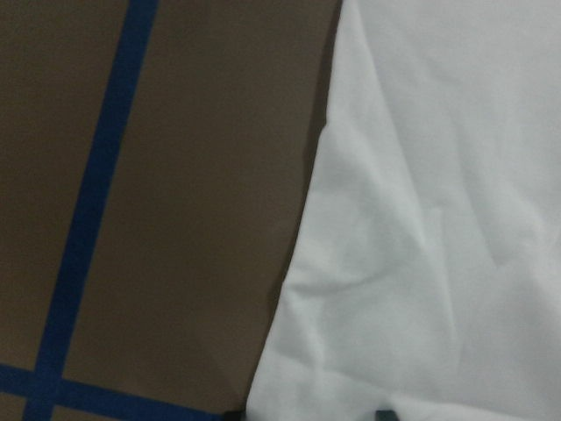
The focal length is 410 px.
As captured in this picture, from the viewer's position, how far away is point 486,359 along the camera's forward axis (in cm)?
15.5

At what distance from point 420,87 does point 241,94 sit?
67 mm

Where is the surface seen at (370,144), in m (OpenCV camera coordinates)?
(0.033, -0.025, 0.151)

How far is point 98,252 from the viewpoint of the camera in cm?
14.8

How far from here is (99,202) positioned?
0.486 feet

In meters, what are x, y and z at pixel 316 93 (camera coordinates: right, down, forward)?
(0.013, -0.045, 0.152)

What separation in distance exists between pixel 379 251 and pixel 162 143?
0.089 m

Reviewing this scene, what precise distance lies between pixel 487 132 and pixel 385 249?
5.9cm

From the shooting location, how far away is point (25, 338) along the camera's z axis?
14.6 cm

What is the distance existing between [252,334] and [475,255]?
0.089m

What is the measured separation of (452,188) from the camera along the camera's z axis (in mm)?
153

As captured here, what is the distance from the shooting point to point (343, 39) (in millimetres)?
151

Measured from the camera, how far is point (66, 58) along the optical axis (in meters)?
0.148

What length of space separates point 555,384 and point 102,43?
212 millimetres

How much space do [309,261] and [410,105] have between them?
6.9cm

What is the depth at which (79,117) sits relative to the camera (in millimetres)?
148

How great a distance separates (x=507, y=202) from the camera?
15.4cm

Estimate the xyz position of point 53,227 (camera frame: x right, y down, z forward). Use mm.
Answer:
(-82, 5, 147)
